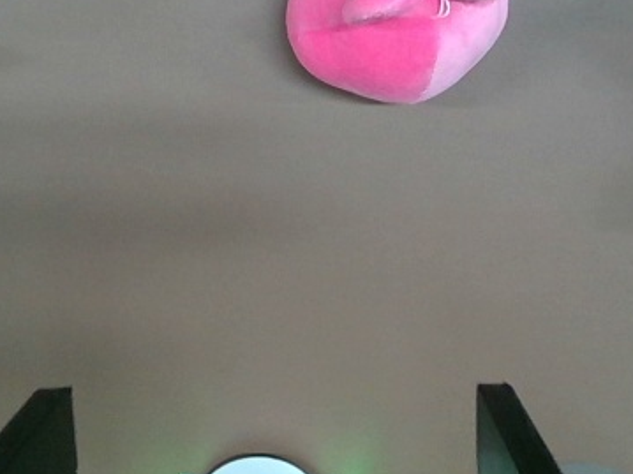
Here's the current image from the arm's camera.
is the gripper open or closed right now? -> it's open
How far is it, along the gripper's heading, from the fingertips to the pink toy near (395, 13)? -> 35.4 cm.
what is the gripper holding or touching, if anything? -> it doesn't look like it's holding or touching anything.
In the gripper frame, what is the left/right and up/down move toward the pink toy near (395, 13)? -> Right 6.9 cm, up 11.8 cm.
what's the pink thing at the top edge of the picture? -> it looks like a soft plush toy, partly cut off by the top of the photo.
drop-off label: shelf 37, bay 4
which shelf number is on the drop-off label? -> shelf 37
